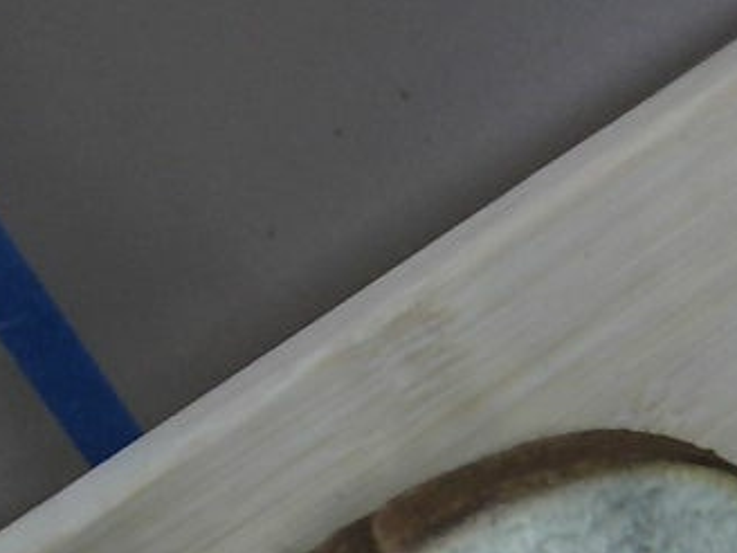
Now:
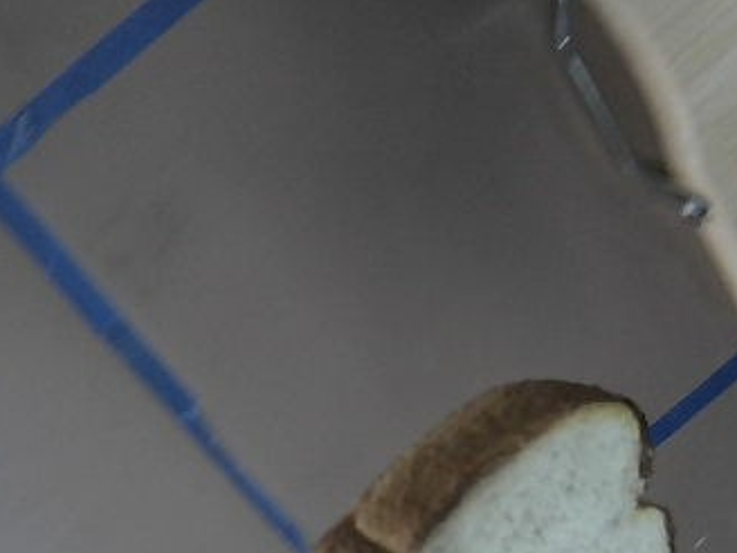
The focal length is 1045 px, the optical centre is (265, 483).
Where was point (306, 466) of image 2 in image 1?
out of view
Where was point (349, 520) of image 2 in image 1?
moved
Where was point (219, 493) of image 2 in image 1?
out of view
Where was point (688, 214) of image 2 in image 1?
out of view
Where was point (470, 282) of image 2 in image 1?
out of view
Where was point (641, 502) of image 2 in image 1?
moved
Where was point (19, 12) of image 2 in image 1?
out of view
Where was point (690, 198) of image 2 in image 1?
out of view
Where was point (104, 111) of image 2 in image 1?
out of view
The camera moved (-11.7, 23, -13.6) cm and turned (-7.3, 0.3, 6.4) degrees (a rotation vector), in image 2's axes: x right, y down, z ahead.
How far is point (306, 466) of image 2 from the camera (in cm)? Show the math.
Match in image 1: out of view, so can't triangulate
Depth ≈ 37.6 cm
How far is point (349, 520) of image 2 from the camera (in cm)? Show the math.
Match in image 1: it moved, so can't triangulate
Depth ≈ 15.9 cm
